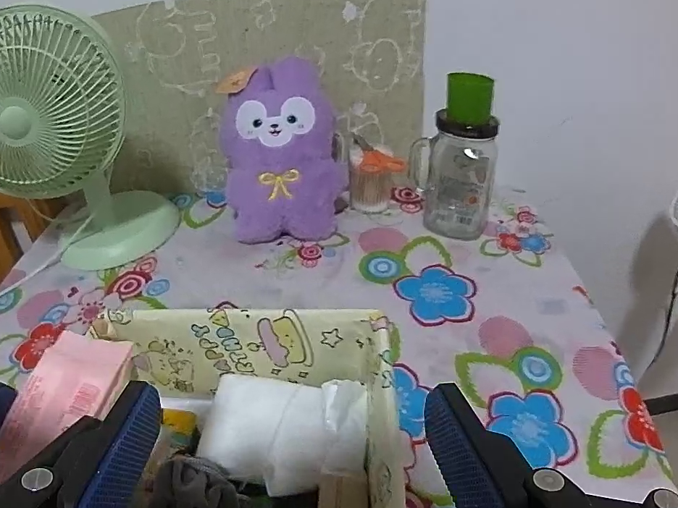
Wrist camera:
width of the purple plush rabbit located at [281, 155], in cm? 12.7
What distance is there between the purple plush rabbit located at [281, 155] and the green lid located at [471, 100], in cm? 21.3
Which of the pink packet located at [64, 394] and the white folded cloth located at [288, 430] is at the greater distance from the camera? white folded cloth
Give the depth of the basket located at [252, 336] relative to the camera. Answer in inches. 11.3
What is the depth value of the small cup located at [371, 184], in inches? 20.8
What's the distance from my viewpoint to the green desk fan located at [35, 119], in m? 0.349
